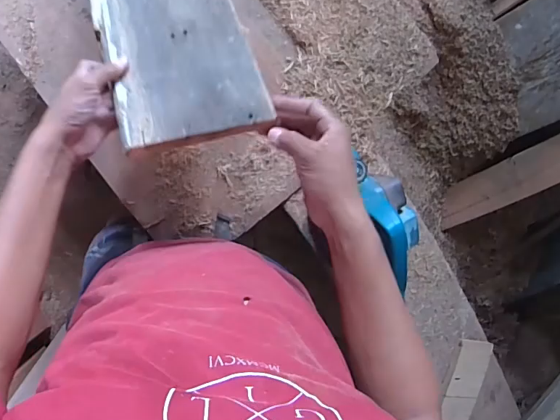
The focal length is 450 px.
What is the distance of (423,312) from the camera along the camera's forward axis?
31.86 inches

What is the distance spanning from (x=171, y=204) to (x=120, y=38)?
28.9 centimetres

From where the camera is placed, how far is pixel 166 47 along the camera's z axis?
510 millimetres

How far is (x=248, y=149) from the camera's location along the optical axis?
720mm

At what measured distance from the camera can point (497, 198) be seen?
1.15m

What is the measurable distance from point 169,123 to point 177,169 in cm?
22.7

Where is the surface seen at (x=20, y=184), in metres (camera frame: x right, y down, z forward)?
(-0.259, -0.025, 0.396)

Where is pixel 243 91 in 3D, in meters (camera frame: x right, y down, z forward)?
(-0.039, -0.136, 0.501)

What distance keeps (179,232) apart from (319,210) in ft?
1.01

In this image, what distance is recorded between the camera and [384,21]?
0.77 metres

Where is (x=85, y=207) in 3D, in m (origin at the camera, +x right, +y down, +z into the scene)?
(-0.596, -0.003, 1.289)

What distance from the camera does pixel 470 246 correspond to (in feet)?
4.21

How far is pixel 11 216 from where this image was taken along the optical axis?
0.38 metres

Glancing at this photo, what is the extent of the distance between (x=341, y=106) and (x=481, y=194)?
0.65 metres

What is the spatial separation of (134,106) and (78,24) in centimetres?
32.0

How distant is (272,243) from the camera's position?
54.87 inches

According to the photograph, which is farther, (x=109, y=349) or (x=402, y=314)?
(x=402, y=314)

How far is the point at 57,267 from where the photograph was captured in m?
1.29

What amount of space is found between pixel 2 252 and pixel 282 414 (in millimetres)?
304
